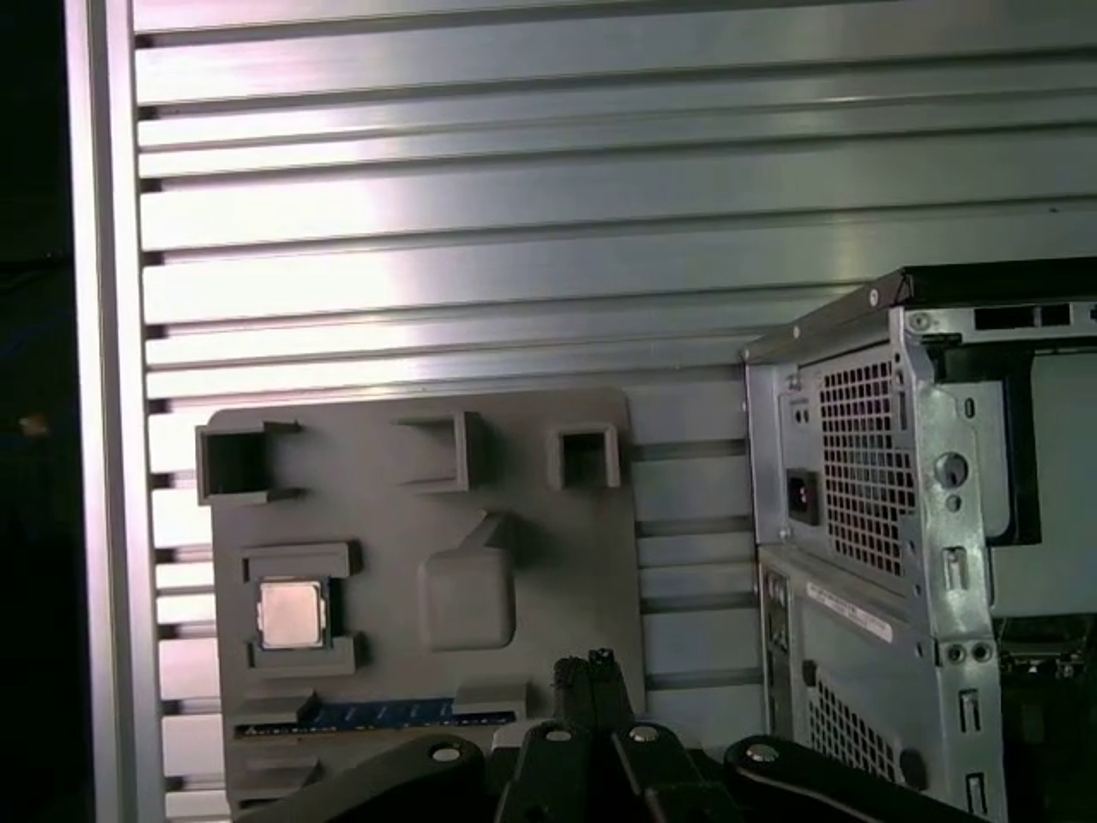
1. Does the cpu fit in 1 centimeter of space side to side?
No.
